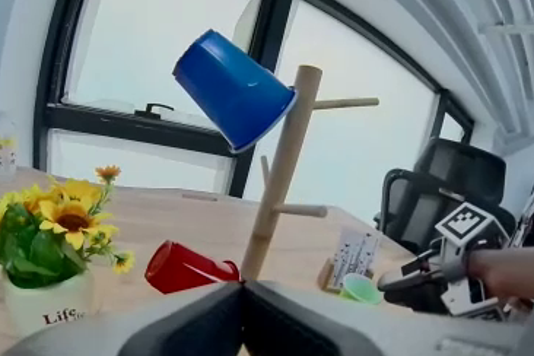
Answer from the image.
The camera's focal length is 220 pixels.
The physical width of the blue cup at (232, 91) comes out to 5.2 cm.
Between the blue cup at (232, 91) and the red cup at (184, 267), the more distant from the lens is the red cup.
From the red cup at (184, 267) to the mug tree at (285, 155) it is 13.6 cm.
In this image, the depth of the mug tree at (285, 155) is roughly 18.5 cm.
